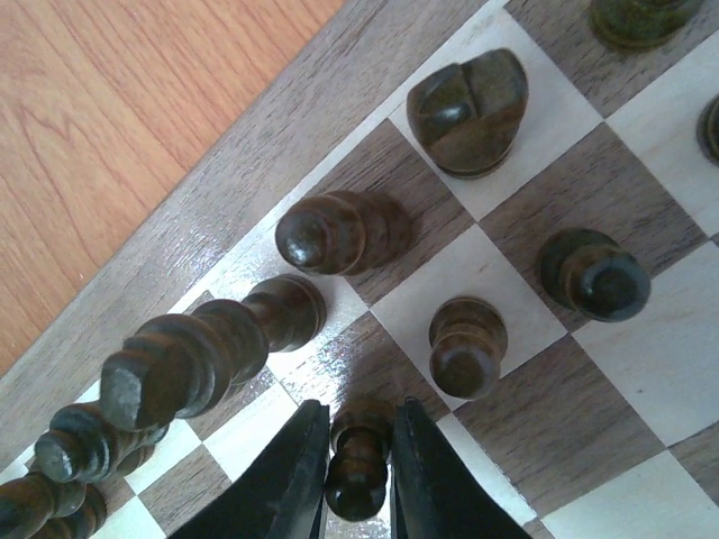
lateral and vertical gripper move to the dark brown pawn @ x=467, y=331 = 17 mm to the right, 30 mm up
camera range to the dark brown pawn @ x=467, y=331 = 74 mm
